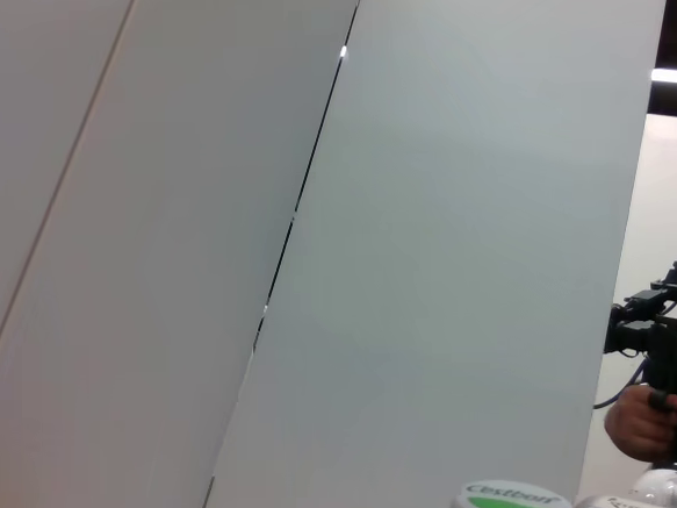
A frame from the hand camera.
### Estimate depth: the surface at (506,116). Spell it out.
Eighty-nine centimetres.

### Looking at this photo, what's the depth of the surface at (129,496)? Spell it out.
Sixty-eight centimetres.

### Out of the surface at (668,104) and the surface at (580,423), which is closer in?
The surface at (580,423).

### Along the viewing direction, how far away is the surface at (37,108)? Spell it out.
Forty-eight centimetres.

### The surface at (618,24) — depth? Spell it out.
Eighty-nine centimetres.

